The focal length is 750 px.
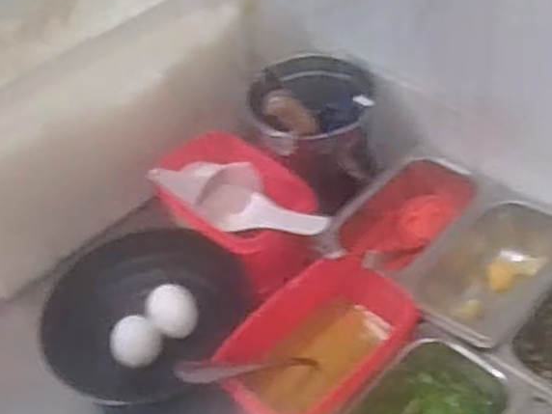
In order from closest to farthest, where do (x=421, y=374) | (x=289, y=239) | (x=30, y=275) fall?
(x=421, y=374), (x=289, y=239), (x=30, y=275)

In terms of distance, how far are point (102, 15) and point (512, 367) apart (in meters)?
0.584

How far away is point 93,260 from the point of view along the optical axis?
2.329ft

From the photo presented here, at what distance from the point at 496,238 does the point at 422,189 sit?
97 millimetres

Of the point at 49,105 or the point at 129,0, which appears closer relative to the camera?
the point at 49,105

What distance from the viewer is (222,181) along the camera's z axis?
752 millimetres

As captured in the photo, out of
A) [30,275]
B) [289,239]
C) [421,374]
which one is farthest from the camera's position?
[30,275]

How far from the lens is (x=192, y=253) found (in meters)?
0.744

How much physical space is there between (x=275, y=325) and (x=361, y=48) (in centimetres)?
29.6

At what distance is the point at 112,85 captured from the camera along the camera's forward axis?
755 millimetres

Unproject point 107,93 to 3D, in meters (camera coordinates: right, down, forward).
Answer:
(-0.168, -0.114, 0.755)

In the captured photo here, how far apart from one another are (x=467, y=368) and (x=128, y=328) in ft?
0.978

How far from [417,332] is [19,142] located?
0.403m

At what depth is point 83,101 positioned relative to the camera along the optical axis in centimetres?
74.0

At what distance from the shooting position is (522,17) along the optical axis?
617mm

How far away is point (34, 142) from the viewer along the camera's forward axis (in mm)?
721

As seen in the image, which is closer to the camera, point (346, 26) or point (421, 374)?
point (421, 374)

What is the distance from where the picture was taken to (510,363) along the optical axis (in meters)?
0.603

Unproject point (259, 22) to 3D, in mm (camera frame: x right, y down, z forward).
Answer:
(-18, -202, 824)

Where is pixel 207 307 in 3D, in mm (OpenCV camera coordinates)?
(-67, 98, 739)

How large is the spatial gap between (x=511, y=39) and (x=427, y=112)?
0.127m

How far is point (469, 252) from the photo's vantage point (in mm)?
707
